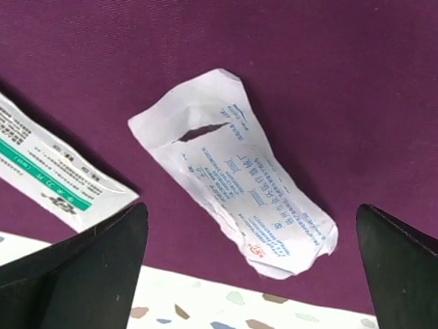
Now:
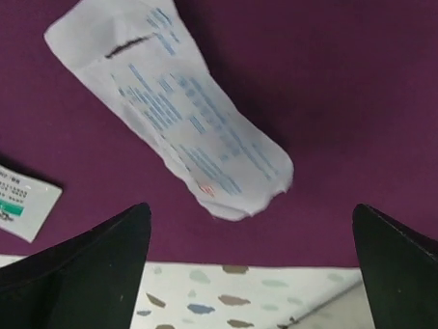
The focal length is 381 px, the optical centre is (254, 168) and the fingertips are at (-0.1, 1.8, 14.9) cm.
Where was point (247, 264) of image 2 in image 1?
[286, 297]
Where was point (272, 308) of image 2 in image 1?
out of view
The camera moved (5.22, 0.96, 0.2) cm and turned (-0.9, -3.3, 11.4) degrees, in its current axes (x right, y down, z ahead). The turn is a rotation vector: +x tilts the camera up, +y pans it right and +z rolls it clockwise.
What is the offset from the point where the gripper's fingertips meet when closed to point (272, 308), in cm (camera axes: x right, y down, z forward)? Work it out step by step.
In image 1: out of view, so can't triangulate
Estimated depth: about 25.5 cm
Right of the camera = (x - centre x) * depth / focal length = (272 - 254) * 25.5 / 381 = 1.2 cm
Down from the camera = (y - centre y) * depth / focal length = (308 - 168) * 25.5 / 381 = 9.4 cm
From the fingertips = (right, down, depth) - fingertips = (1.2, 9.4, 25.5) - (-0.1, 1.8, 14.9) = (1.3, 7.6, 10.6) cm
Between the fingers? no
